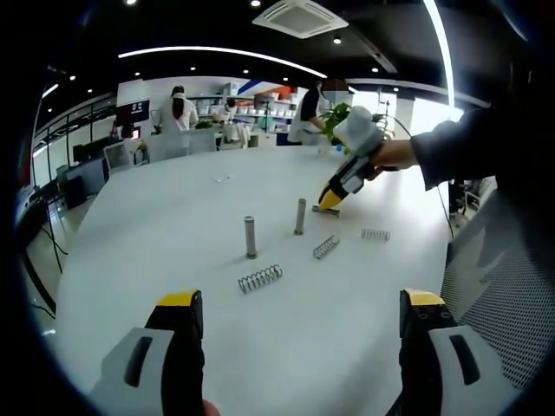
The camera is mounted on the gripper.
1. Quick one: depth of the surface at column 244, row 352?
12.2cm
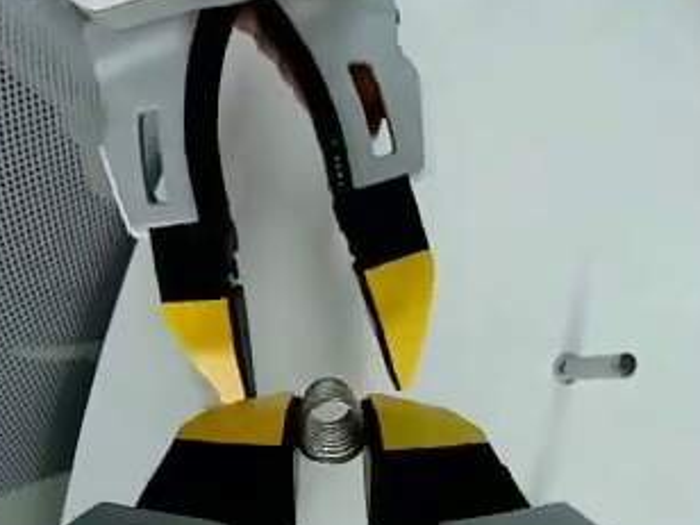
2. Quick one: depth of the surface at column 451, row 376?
23.8cm
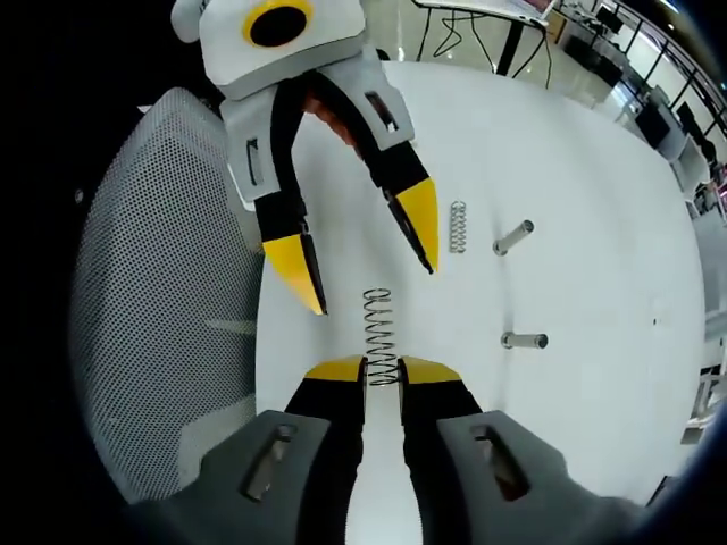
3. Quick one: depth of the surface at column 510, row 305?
21.2cm
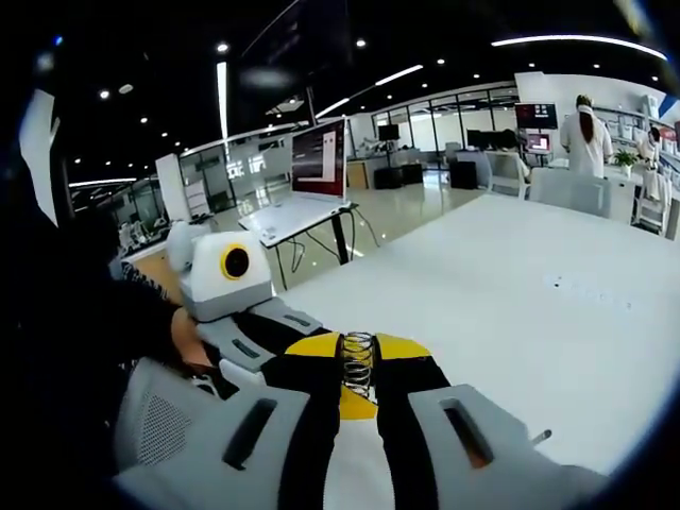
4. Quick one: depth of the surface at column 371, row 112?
509.9cm
